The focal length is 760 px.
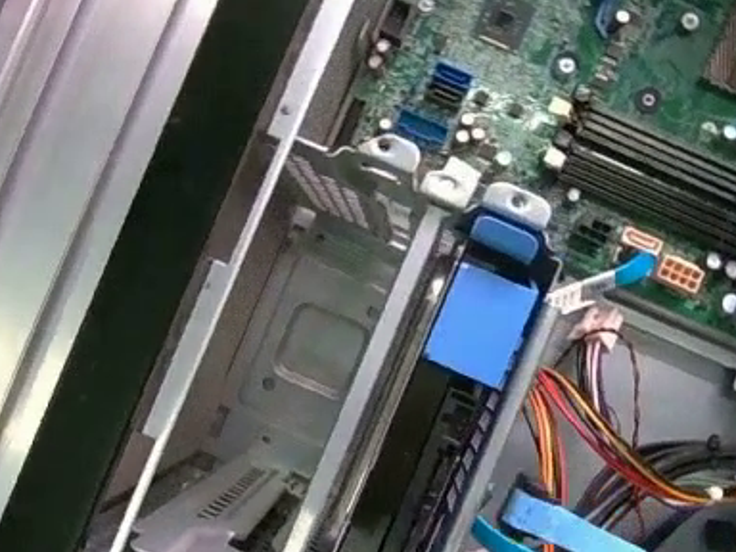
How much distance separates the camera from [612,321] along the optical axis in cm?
32.6

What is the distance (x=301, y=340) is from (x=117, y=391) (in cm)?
17.4

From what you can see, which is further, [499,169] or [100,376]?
[499,169]

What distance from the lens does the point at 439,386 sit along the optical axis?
193mm

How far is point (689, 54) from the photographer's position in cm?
33.5

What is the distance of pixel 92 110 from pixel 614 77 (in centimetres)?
23.8

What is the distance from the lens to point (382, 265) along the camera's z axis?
1.144ft

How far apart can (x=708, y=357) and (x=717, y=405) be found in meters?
0.023

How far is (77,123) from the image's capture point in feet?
1.204

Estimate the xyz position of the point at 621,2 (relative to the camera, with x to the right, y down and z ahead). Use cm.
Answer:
(11.3, -12.1, 33.9)

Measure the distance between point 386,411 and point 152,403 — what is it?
0.058 metres

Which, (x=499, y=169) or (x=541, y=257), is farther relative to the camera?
(x=499, y=169)

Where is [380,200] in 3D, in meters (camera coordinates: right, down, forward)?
(0.004, -0.023, 0.238)

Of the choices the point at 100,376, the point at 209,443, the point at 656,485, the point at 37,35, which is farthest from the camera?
the point at 37,35

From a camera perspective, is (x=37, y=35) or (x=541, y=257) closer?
(x=541, y=257)

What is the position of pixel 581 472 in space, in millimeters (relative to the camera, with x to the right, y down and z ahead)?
(96, 88, 328)

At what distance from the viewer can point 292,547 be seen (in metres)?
0.192

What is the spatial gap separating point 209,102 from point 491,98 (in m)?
0.185

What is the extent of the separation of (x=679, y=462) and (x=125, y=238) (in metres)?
0.217

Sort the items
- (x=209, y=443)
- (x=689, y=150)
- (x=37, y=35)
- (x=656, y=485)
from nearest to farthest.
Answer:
(x=656, y=485) < (x=689, y=150) < (x=209, y=443) < (x=37, y=35)

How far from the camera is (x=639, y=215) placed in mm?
329

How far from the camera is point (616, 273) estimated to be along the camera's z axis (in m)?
0.280

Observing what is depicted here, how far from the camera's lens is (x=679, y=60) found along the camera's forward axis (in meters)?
0.335
